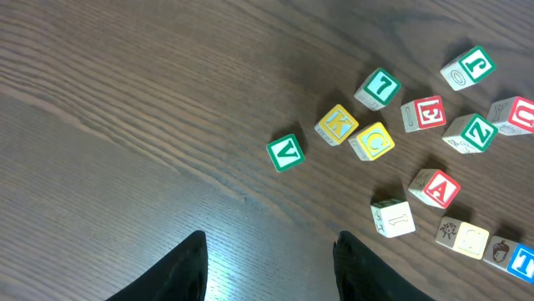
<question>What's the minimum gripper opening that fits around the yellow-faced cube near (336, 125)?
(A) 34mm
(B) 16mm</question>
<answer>A</answer>
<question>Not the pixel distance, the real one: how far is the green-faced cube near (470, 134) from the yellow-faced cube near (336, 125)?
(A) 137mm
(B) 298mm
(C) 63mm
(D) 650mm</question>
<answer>A</answer>
